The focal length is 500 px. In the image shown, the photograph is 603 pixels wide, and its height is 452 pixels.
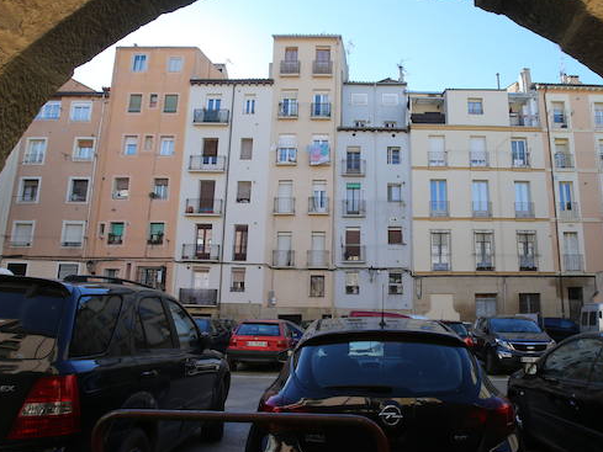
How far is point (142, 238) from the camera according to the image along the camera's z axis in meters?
31.3

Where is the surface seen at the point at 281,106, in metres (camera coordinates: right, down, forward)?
(-1.12, -7.83, 33.00)

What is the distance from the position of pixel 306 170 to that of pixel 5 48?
30.3 metres

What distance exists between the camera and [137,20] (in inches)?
69.2

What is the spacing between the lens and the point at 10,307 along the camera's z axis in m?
3.35

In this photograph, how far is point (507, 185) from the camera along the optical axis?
29.5 meters

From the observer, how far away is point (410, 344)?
3418 millimetres

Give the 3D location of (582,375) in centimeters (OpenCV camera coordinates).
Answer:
(246, 130, 414)

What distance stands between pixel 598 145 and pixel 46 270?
1349 inches

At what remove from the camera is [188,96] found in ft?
110

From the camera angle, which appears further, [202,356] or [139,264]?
[139,264]

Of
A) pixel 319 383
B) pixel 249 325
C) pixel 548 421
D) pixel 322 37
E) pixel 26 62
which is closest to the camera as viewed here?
pixel 26 62

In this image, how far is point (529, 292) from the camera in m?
27.7

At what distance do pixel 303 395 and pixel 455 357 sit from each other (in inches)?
41.5

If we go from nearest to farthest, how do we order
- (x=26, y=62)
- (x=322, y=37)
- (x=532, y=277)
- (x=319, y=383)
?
(x=26, y=62)
(x=319, y=383)
(x=532, y=277)
(x=322, y=37)

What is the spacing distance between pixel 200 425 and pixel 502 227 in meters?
26.9

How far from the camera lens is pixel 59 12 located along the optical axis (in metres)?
1.59

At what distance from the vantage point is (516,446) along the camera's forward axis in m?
2.87

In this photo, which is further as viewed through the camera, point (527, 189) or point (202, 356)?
point (527, 189)

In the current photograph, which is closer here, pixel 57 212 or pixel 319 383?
pixel 319 383

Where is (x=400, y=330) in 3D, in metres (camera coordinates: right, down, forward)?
(0.71, 0.74, 3.49)

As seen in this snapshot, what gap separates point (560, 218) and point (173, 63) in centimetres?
2657

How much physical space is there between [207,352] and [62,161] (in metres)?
31.0
